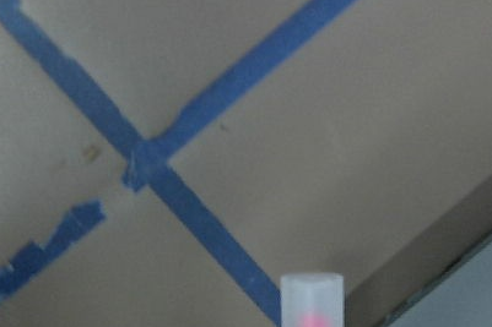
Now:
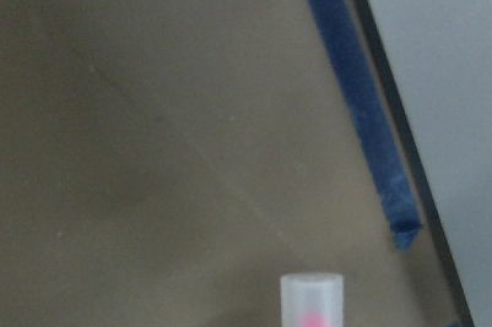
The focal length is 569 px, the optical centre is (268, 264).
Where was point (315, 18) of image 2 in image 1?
out of view
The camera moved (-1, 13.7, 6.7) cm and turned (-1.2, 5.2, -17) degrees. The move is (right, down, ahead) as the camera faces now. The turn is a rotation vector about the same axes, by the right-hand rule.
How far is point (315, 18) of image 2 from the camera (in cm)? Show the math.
Match in image 1: out of view, so can't triangulate
Depth ~ 15.7 cm
